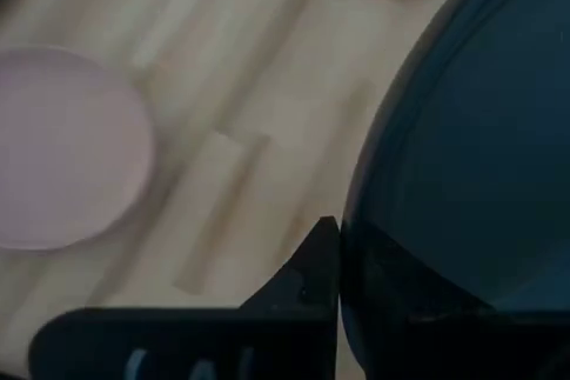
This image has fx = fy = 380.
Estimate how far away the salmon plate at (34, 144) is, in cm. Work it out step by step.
True size: about 20.9 cm
Edges: (44, 48), (44, 250)
Apparent size = 250 - 48 = 202 px
Depth = focal length * true size / apparent size = 380 * 20.9 / 202 = 39.3 cm
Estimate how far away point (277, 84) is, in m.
0.476
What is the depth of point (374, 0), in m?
0.534
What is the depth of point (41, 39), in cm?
39.7
